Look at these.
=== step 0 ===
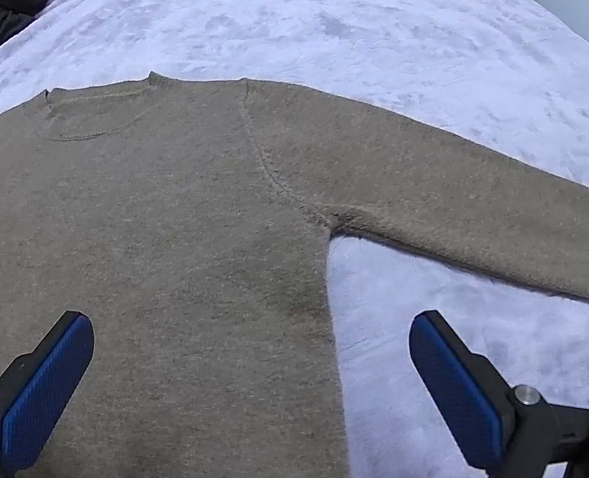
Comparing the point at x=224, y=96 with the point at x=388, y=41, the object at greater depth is the point at x=388, y=41.
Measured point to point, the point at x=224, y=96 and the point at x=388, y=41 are 216 mm apart.
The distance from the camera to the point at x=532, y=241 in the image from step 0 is 238 mm.
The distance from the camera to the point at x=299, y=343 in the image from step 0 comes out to 201 mm.
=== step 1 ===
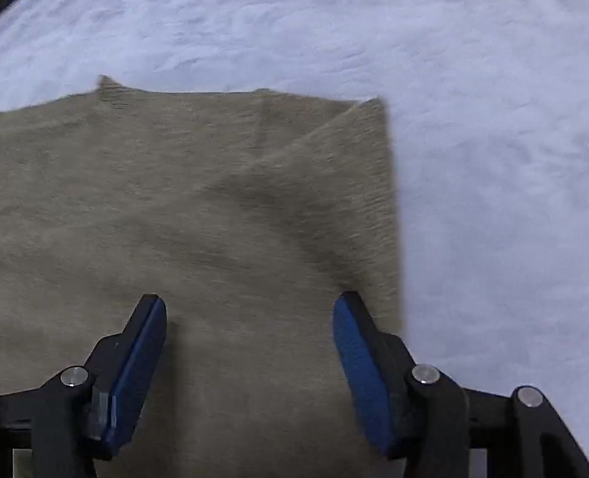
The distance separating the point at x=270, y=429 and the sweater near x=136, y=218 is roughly 95 mm.
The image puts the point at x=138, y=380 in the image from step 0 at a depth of 187 mm.
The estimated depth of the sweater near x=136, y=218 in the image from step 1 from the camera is 142 mm.
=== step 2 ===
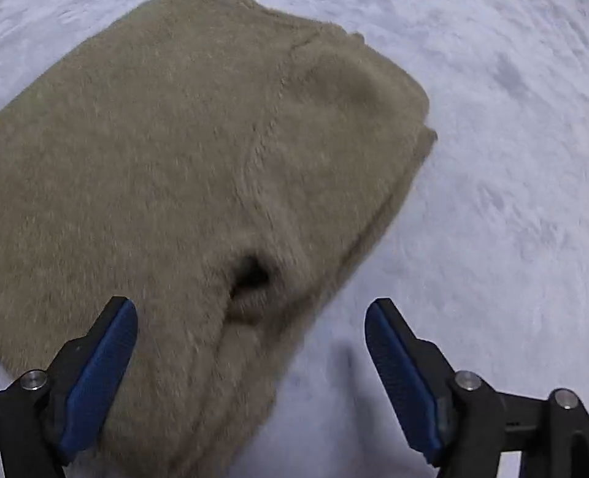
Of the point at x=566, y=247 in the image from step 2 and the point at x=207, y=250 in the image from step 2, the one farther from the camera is the point at x=566, y=247 in the image from step 2.
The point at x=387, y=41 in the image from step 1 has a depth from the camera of 177 mm.
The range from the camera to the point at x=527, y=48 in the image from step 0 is 417 mm.
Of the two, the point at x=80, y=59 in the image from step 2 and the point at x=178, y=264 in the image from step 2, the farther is the point at x=80, y=59 in the image from step 2.
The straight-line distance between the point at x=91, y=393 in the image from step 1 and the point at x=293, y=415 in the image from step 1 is 60 mm.
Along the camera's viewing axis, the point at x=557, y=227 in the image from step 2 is 195 mm out.
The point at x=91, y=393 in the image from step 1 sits 68 mm from the camera.
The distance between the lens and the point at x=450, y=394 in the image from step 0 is 86 mm.
